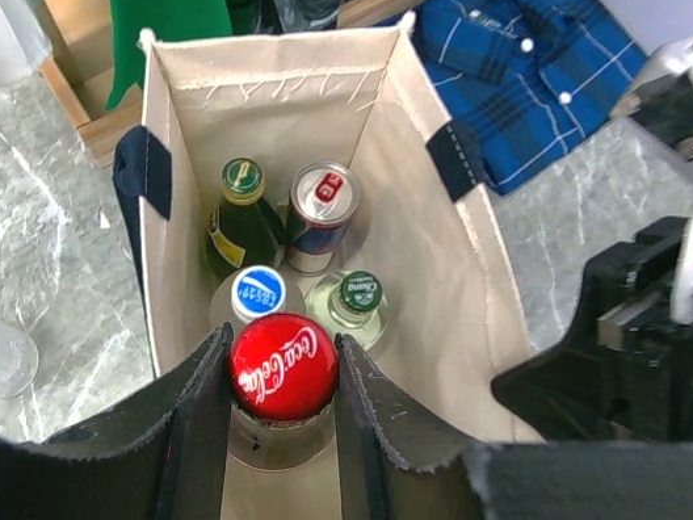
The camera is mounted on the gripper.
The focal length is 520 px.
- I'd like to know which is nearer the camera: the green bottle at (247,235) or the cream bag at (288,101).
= cream bag
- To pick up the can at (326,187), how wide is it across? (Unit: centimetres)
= 4.8
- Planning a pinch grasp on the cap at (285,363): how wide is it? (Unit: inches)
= 1.0
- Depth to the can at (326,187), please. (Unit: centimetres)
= 38.8
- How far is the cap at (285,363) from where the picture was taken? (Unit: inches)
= 4.8
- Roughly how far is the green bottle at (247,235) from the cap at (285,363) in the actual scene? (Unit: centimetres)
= 26.3
